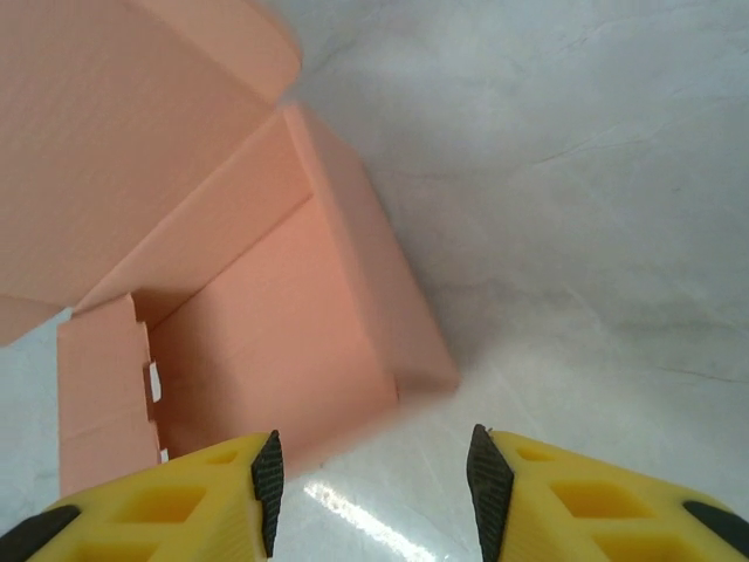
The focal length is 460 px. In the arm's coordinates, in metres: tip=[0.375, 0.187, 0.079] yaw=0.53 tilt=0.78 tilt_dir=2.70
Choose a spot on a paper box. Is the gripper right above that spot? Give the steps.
Paper box: pixel (212, 233)
Going straight down, the gripper lands at: (477, 417)
Error right in the picture: about -0.100 m
Error up in the picture: about 0.071 m
Picture right, in the arm's axes = (cos(yaw), sin(yaw)) = (cos(0.53), sin(0.53)) = (0.863, 0.506)
Picture up, in the arm's axes = (-sin(yaw), cos(yaw)) = (-0.506, 0.863)
Move = error right * picture right + error up * picture up = -0.100 * (0.863, 0.506) + 0.071 * (-0.506, 0.863) = (-0.122, 0.011) m
New position = tip + move = (0.375, 0.187) + (-0.122, 0.011) = (0.253, 0.198) m
Length of the move = sqrt((-0.122)^2 + 0.011^2) = 0.122 m
Lined up (within 0.02 m)? 0.122 >= 0.02, so no
